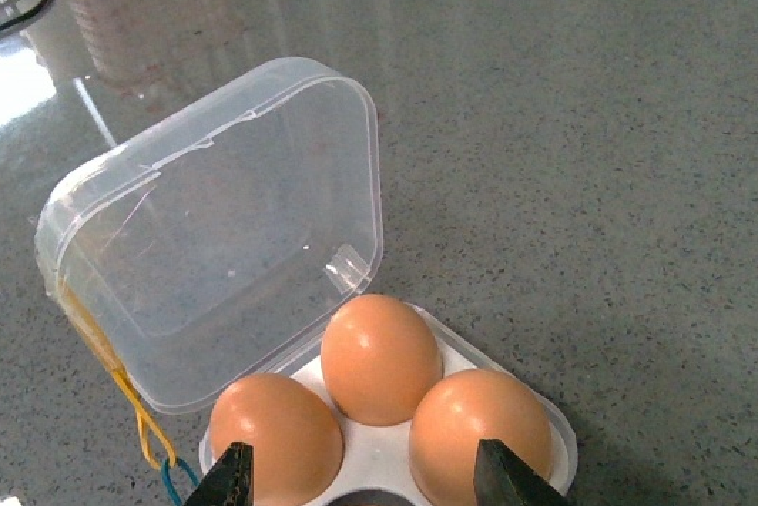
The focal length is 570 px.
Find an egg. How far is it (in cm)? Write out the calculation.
Location: (381, 361)
Edge pixels: (340, 409), (414, 310)
Size in pixels = √((414 - 340)² + (409 - 310)²) = 124 px
Physical size ≈ 4.0 cm
Distance = focal length · physical size / size in pixels = 570 · 4.0 / 124 = 18.4 cm
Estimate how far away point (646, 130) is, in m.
0.296
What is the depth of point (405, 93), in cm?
39.3
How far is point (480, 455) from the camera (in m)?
0.094
